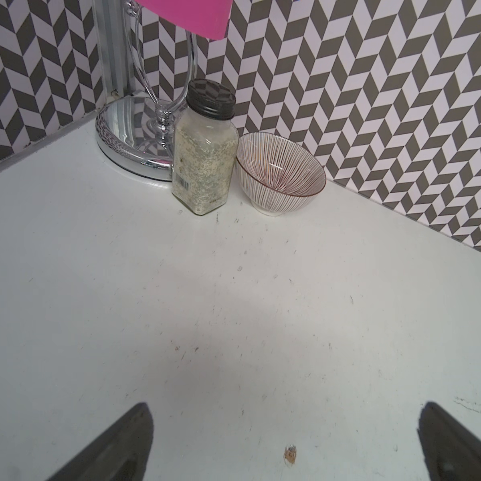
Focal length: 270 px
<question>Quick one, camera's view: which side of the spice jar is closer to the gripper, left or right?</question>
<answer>right</answer>
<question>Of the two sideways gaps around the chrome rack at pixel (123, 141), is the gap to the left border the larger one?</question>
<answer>no</answer>
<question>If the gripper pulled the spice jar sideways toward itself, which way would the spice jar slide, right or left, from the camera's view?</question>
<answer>right</answer>
